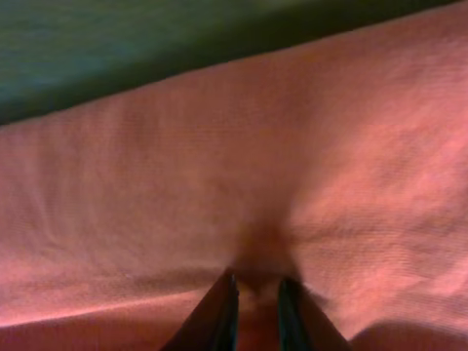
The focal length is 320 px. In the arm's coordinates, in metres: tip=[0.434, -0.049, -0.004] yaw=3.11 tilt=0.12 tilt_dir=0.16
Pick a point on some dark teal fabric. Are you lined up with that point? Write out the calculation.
Dark teal fabric: at (43, 55)
Going straight down, the gripper lands at: (256, 288)
Gap right in the picture: about -0.052 m
Gap up in the picture: about 0.065 m
Picture right, in the arm's axes = (cos(yaw), sin(yaw)) = (cos(3.11), sin(3.11)) = (-1.000, 0.032)
Picture up, in the arm's axes = (-sin(yaw), cos(yaw)) = (-0.032, -1.000)
Move = gap right * picture right + gap up * picture up = -0.052 * (-1.000, 0.032) + 0.065 * (-0.032, -1.000) = (0.050, -0.067) m
Target = tip + move = (0.434, -0.049) + (0.050, -0.067) = (0.484, -0.116) m
Distance to move = sqrt(0.050^2 + (-0.067)^2) = 0.084 m
Lined up (within 0.02 m)? 0.084 >= 0.02, so no
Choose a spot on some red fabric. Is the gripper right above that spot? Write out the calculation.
Red fabric: at (349, 160)
Going straight down, the gripper lands at: (256, 288)
Gap right in the picture: about 0.023 m
Gap up in the picture: about 0.043 m
Picture right, in the arm's axes = (cos(yaw), sin(yaw)) = (cos(3.11), sin(3.11)) = (-1.000, 0.032)
Picture up, in the arm's axes = (-sin(yaw), cos(yaw)) = (-0.032, -1.000)
Move = gap right * picture right + gap up * picture up = 0.023 * (-1.000, 0.032) + 0.043 * (-0.032, -1.000) = (-0.024, -0.042) m
Target = tip + move = (0.434, -0.049) + (-0.024, -0.042) = (0.410, -0.091) m
Distance to move = sqrt((-0.024)^2 + (-0.042)^2) = 0.048 m
Lined up (within 0.02 m)? 0.048 >= 0.02, so no
